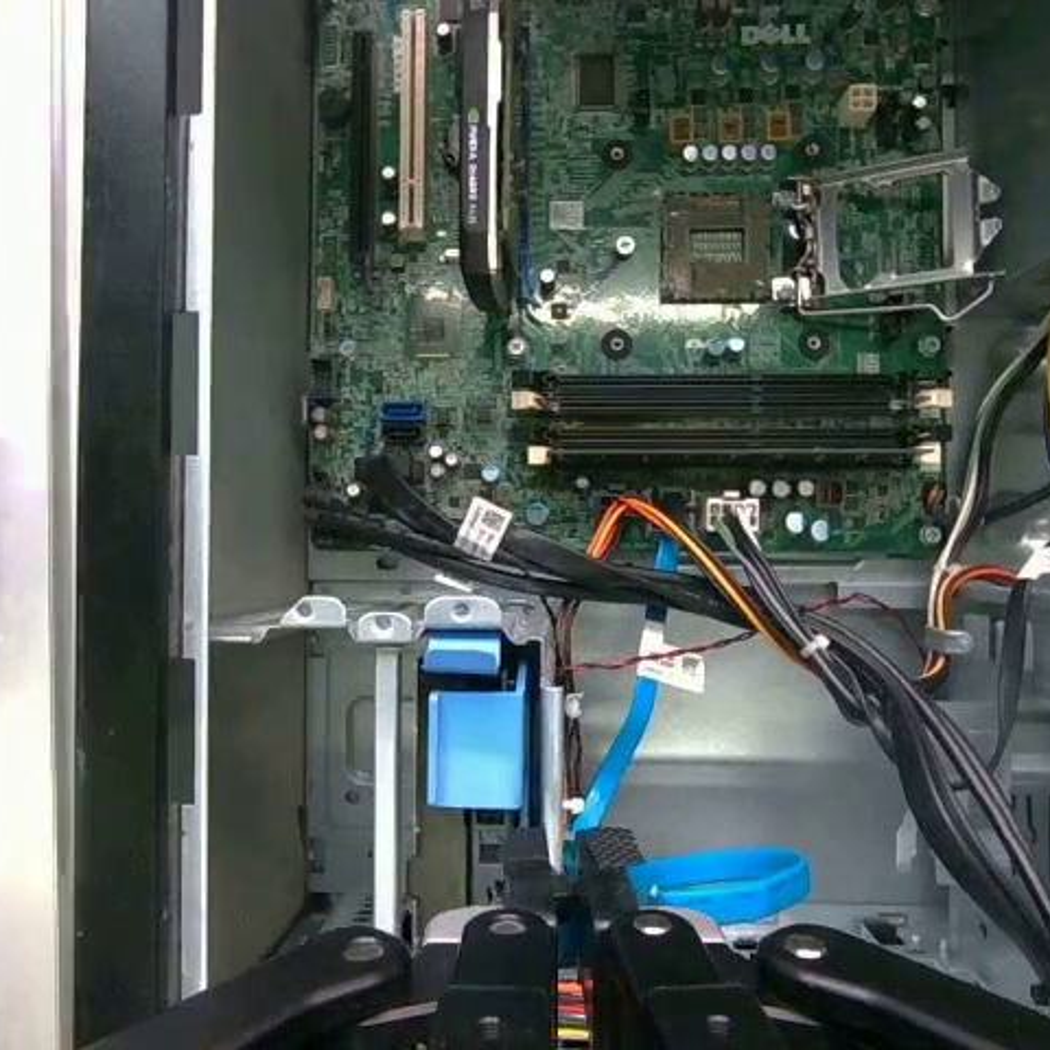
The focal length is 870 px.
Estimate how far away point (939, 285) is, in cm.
31.0
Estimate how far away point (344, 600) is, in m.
0.351
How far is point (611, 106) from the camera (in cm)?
33.7
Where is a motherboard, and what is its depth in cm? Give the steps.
Location: (565, 252)
Opposite edges: (313, 277), (873, 277)
Apparent size = 873 - 313 = 560 px
Real size ≈ 21.7 cm
Depth = focal length × real size / apparent size = 870 × 21.7 / 560 = 33.7 cm
